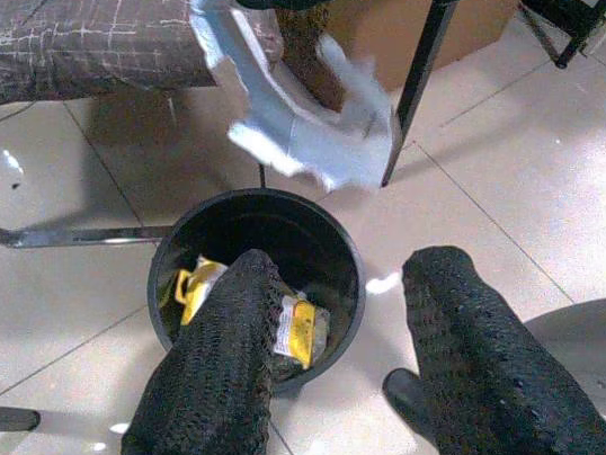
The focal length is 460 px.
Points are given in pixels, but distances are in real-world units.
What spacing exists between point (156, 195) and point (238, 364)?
0.827 metres

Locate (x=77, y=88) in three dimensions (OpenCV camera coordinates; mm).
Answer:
(-231, -142, 470)

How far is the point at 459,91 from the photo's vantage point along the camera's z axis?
39.72 inches

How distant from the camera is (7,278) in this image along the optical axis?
0.752 metres

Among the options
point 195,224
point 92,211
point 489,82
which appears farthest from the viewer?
point 489,82

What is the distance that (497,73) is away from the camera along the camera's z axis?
104.2cm

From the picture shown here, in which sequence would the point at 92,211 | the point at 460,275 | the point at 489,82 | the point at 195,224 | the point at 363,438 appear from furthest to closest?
the point at 489,82 > the point at 92,211 > the point at 363,438 > the point at 195,224 > the point at 460,275

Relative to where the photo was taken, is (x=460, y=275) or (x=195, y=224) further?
(x=195, y=224)

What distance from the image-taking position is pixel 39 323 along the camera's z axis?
72.6 centimetres

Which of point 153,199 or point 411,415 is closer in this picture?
point 411,415

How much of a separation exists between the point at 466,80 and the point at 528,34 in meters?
0.240

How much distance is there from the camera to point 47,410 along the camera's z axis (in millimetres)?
673

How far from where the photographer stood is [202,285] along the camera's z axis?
0.588m

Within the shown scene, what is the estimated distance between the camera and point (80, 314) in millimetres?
738

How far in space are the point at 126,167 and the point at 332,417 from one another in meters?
0.576

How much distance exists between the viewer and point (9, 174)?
833mm

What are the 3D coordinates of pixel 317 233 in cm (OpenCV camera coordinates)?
(1.8, 0.8, 60.3)

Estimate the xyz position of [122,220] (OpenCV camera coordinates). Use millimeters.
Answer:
(-323, -13, 819)

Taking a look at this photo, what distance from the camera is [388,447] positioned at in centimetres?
68.5

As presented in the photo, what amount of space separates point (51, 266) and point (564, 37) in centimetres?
122.4

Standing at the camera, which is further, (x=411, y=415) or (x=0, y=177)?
(x=0, y=177)

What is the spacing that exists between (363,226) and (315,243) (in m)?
0.250

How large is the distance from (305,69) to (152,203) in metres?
0.406
